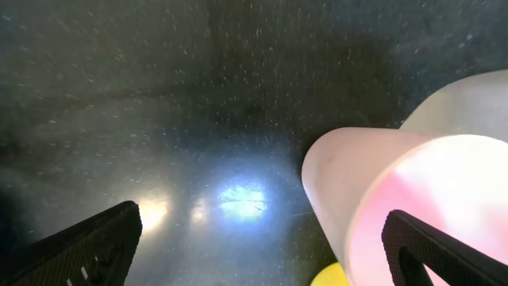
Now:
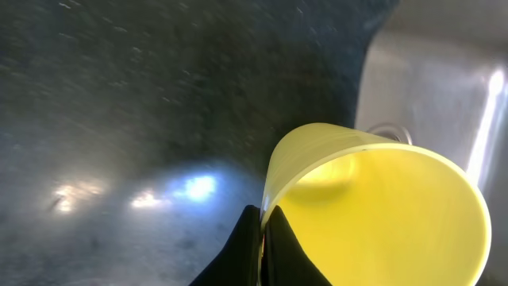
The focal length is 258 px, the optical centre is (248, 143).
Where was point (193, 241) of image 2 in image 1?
out of view
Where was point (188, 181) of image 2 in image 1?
out of view
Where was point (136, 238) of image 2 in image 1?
out of view
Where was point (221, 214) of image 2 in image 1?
out of view
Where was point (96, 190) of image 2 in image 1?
out of view
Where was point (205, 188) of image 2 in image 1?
out of view
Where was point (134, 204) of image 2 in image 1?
out of view
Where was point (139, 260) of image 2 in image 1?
out of view
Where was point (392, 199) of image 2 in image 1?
out of view
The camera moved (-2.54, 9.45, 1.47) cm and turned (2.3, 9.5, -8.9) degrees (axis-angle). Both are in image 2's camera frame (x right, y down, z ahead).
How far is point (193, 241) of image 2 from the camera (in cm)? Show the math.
In image 1: out of view, so can't triangulate
Estimated depth ~ 16.2 cm
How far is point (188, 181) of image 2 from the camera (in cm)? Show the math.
In image 1: out of view, so can't triangulate
Estimated depth ~ 15.4 cm
